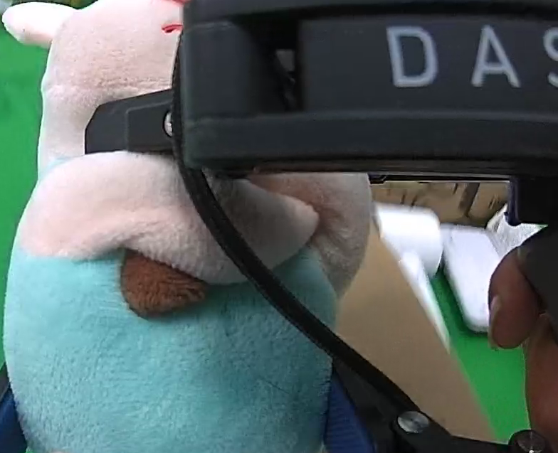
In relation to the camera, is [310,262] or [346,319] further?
[346,319]

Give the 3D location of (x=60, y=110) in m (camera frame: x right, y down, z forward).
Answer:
(-0.045, -0.025, 0.081)

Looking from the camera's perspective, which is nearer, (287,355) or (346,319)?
(287,355)

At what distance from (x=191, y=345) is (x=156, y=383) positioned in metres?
0.010

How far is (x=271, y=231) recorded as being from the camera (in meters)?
0.084

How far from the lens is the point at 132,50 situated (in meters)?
0.077

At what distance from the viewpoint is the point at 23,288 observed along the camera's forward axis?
2.97 inches

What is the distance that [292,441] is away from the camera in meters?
0.090

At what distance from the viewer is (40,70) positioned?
58.0 centimetres

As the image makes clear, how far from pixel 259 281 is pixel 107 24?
0.193 feet

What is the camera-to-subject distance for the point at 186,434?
79 mm

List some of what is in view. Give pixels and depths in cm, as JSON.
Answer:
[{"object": "plush pig", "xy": [166, 363], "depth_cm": 7.8}]

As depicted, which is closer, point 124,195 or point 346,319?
point 124,195

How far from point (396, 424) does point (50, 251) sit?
0.077 metres

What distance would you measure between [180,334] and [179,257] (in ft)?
0.050

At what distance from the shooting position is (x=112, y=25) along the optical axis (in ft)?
0.251

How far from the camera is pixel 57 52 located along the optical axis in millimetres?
79

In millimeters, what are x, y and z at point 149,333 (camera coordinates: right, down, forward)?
(-24, 20, 77)
